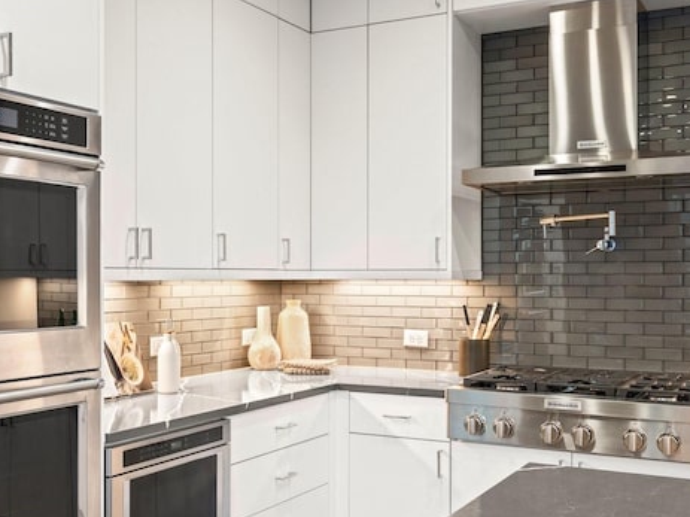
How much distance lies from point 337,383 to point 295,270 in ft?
1.97

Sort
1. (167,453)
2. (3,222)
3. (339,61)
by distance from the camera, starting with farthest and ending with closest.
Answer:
(339,61)
(167,453)
(3,222)

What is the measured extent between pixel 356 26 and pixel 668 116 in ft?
4.80

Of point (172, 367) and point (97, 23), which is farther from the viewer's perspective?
point (172, 367)

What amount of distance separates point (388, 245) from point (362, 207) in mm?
221

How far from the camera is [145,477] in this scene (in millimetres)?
2840

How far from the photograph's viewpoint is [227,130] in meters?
3.79

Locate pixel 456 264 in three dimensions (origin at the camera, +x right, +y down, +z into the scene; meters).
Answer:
(0.50, 0.03, 4.15)

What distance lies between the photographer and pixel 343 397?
4019 millimetres

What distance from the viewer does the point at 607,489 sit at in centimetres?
209

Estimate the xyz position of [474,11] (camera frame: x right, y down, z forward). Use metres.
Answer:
(0.58, -1.10, 4.12)

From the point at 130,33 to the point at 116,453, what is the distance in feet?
4.84

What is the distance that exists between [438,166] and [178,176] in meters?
1.26

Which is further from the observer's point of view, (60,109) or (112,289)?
(112,289)

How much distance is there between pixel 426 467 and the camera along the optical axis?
12.7 feet

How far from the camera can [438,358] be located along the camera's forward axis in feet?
14.7

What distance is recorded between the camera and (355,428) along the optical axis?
4.01 metres

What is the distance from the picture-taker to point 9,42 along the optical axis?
7.45ft

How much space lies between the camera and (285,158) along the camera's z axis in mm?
4227

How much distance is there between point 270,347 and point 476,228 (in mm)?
1128

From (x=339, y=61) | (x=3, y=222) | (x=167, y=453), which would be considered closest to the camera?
(x=3, y=222)

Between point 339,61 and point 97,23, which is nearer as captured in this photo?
point 97,23

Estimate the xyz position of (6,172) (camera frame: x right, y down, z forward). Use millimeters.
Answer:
(-845, -216, 2256)
